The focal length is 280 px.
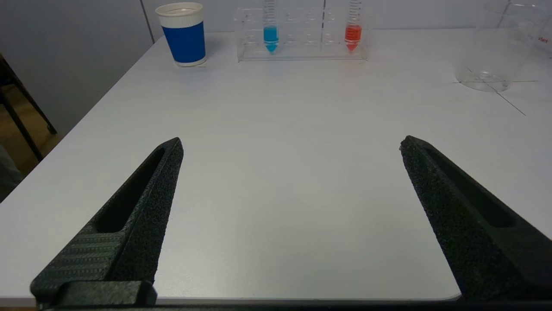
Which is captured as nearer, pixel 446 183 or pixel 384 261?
pixel 446 183

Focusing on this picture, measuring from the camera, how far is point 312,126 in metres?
0.357

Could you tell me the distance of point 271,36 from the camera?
49.9cm

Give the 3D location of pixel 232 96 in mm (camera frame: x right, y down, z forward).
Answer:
(-62, -85, 419)

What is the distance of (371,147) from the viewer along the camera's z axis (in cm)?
32.5

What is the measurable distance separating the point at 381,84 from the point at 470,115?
0.131 metres

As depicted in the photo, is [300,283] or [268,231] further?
[268,231]

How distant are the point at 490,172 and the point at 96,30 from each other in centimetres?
84.1

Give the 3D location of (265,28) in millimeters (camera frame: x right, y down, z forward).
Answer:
(-13, -223, 497)

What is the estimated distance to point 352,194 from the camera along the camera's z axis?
27.2 cm

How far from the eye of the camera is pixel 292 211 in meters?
0.258

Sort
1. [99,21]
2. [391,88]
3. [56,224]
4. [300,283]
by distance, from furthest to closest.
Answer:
[99,21] → [391,88] → [56,224] → [300,283]

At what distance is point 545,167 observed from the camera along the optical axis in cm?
29.5

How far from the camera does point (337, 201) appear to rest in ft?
0.873

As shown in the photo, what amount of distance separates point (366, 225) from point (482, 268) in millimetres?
177

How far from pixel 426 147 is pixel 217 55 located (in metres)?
0.500

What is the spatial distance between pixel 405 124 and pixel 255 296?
0.911 feet

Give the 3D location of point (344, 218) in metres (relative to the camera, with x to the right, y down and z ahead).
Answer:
(0.064, 0.059, 0.251)

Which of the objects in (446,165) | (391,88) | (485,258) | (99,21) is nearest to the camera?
(485,258)

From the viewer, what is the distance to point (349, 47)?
50.9cm

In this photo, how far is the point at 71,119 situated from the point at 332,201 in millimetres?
974

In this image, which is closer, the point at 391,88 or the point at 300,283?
the point at 300,283

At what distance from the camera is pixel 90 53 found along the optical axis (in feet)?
2.405
